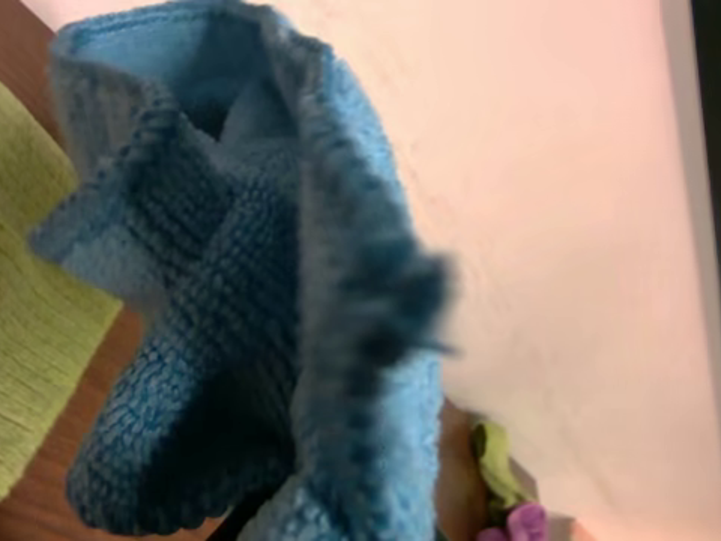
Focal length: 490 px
(1) Point (436, 163) vs point (567, 350), which is nearer the lens?
Solution: Point (436, 163)
(2) How far does the camera sit from point (517, 238)? Use millimeters. Roughly is fine. Don't use digits.
Solution: Five hundred eighteen millimetres
(3) How far away does point (573, 211) sit from the point where this was shot? Use millimeters. Roughly is fine. Don't use digits.
Solution: Four hundred eighty-six millimetres
